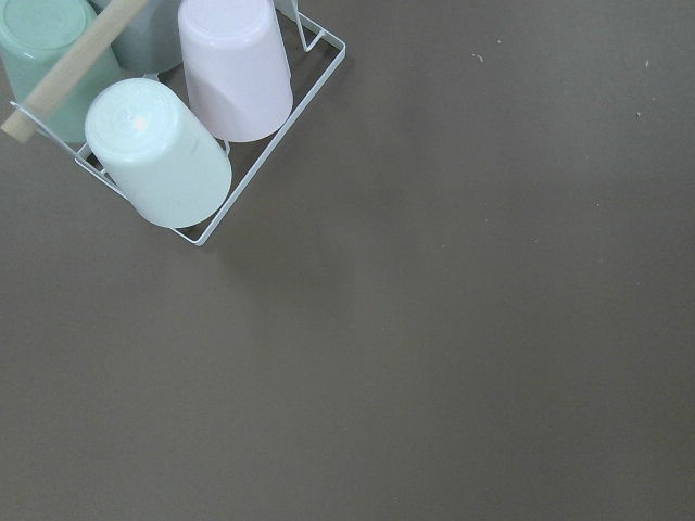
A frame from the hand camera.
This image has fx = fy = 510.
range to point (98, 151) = 28.6 centimeters
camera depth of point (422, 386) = 43.1 centimeters
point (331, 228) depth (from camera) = 45.0 centimeters
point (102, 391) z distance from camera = 41.9 centimeters
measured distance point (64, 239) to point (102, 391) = 13.5 centimeters
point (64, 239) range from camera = 43.8 centimeters
